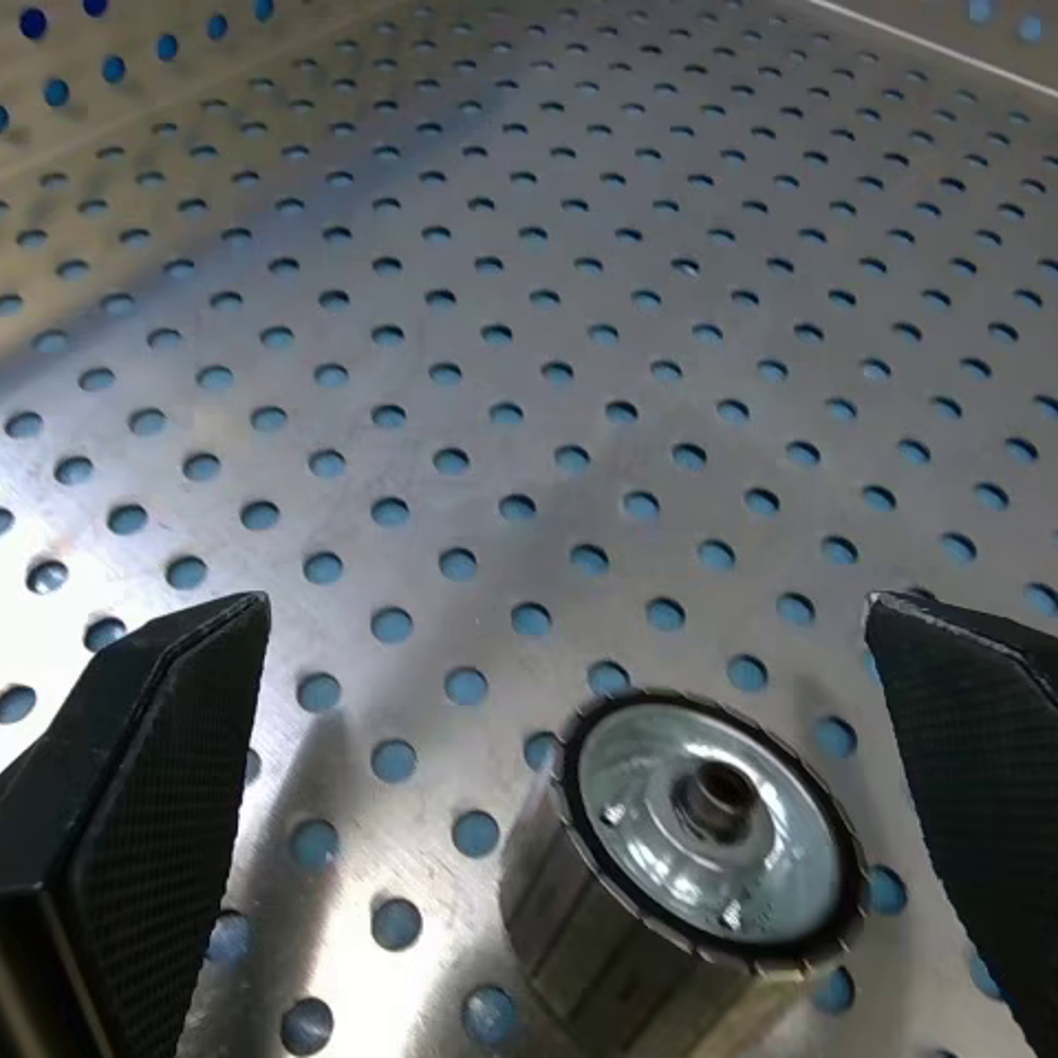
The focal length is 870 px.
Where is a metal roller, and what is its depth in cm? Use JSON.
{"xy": [684, 882], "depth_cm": 8.4}
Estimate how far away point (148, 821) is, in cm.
6.7
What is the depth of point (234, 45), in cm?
21.4
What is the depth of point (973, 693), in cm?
8.1
